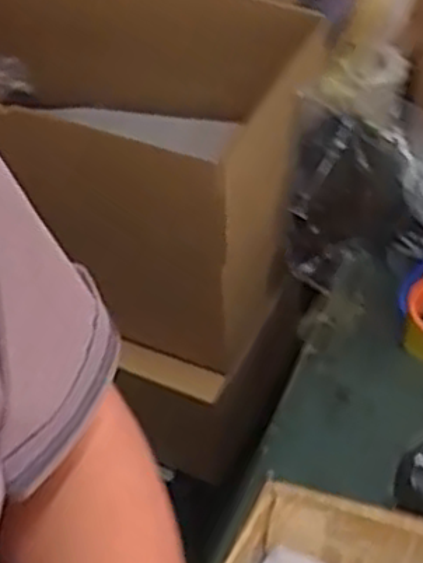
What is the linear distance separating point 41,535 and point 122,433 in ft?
0.200

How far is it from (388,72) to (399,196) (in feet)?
0.728

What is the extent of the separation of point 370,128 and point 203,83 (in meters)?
0.284

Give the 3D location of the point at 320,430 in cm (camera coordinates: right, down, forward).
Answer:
(11.5, 15.6, 94.9)

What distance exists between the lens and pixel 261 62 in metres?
1.144

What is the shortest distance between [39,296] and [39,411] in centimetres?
5.1

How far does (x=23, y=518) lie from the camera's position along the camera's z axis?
43.2 centimetres

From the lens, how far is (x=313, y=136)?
1.109 m

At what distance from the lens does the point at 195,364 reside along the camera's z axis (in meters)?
1.141

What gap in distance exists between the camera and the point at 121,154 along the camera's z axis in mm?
955

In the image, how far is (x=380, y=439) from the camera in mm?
940

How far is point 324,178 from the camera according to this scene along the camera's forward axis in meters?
1.124

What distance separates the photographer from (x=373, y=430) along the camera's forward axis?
0.952 metres

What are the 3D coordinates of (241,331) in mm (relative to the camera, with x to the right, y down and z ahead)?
(43, 70, 1279)

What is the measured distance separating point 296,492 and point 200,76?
71.7 cm

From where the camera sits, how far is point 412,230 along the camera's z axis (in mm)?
1067

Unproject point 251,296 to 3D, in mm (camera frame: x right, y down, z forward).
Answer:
(56, 20, 1260)
